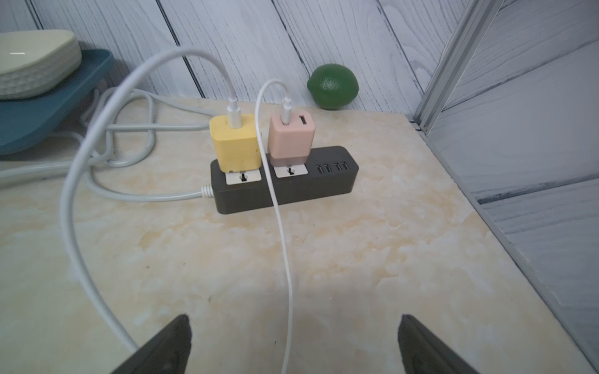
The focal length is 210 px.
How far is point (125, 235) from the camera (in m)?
0.185
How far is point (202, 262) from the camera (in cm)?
17.6
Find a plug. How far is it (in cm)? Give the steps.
Pixel: (292, 136)
Edges: (268, 133), (313, 138)
Size in the image = √((313 − 268)² + (138 − 133)²) = 45 px
True size ≈ 4.1 cm
Distance = focal length × true size / size in the image = 210 × 4.1 / 45 = 19.1 cm
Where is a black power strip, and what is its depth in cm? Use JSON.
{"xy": [331, 166], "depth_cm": 21.9}
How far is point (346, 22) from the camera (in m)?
0.306
